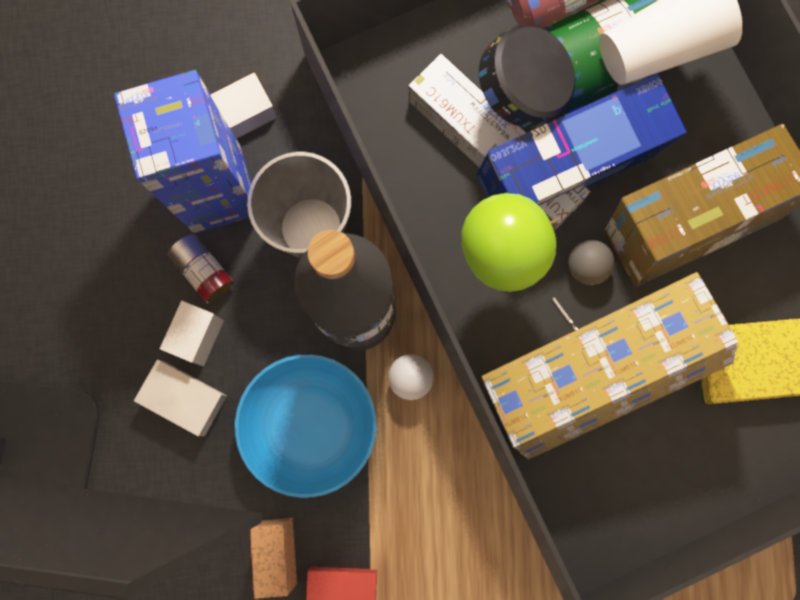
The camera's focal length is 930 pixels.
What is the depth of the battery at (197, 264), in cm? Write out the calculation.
Real size ≈ 6.6 cm
Edges: (178, 241), (221, 294)
Apparent size = √((221 - 178)² + (294 - 241)²) = 68 px
Depth = focal length · real size / apparent size = 930 · 6.6 / 68 = 90.3 cm
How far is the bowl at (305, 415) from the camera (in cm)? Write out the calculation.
Real size ≈ 13.0 cm
Edges: (305, 355), (305, 496)
Apparent size = 496 - 355 = 141 px
Depth = focal length · real size / apparent size = 930 · 13.0 / 141 = 85.7 cm
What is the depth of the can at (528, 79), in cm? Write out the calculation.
Real size ≈ 8.4 cm
Edges: (500, 36), (553, 116)
Apparent size = √((553 - 500)² + (116 - 36)²) = 96 px
Depth = focal length · real size / apparent size = 930 · 8.4 / 96 = 81.4 cm
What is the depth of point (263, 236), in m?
0.81
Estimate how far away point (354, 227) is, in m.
0.92
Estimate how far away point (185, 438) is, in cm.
89.3
